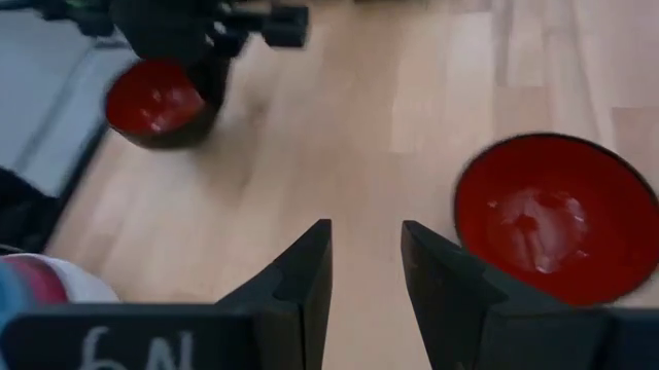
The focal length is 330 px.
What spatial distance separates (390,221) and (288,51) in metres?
0.27

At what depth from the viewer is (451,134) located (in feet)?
1.06

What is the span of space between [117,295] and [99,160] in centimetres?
18.8

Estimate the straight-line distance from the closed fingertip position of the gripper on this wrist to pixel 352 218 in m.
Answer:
0.20

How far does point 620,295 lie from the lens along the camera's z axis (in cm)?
17.8

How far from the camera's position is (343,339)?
0.26 metres

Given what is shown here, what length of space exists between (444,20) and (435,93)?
0.11 m

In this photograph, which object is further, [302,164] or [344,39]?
[344,39]

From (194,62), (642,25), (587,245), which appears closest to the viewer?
(587,245)

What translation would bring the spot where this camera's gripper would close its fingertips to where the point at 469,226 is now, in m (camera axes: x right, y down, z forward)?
(0.085, 0.010, 0.116)

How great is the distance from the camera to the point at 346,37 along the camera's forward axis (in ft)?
1.36

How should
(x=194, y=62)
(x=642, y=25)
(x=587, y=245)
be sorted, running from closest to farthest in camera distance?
(x=587, y=245) → (x=194, y=62) → (x=642, y=25)

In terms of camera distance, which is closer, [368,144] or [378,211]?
[378,211]

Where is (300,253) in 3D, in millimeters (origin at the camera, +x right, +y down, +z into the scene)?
(-7, 17, 83)

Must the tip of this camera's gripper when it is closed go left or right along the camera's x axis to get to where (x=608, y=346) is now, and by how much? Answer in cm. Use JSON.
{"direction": "right", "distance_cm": 2.0}

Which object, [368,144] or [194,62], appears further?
[368,144]

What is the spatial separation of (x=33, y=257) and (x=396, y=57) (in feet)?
1.30

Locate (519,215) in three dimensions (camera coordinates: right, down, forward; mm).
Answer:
(142, 23, 245)

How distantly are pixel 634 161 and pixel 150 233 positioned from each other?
0.46 metres

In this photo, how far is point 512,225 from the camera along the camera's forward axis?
0.789 ft

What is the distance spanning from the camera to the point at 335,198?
321 millimetres

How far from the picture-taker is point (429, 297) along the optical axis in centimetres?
8.2

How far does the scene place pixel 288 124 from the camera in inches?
14.74

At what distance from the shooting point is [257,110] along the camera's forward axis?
1.298ft

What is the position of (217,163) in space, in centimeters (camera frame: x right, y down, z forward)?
(-12.4, -2.4, 37.3)

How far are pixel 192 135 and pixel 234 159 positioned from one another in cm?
5.1

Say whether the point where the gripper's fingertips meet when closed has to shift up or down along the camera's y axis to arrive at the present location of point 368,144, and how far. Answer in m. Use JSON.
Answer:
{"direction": "up", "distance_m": 0.060}
